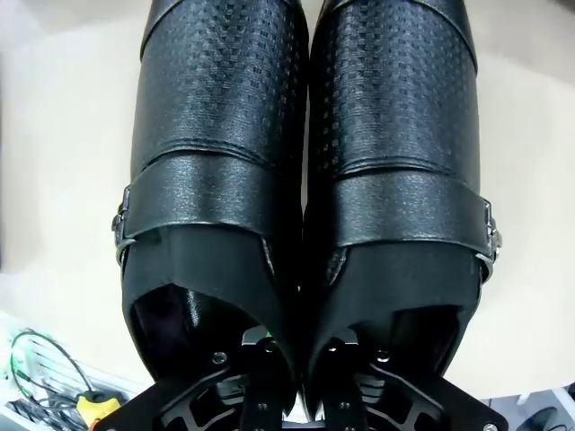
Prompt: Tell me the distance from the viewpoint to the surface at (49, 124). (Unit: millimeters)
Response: About 227 millimeters

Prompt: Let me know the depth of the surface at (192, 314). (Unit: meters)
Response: About 0.130 meters

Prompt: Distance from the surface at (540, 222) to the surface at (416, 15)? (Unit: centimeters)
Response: About 20.6 centimeters

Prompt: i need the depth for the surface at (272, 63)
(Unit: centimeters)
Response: About 11.8 centimeters

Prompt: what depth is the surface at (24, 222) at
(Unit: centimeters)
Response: About 25.4 centimeters

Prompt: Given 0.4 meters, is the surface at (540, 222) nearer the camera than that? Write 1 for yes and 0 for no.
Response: 1

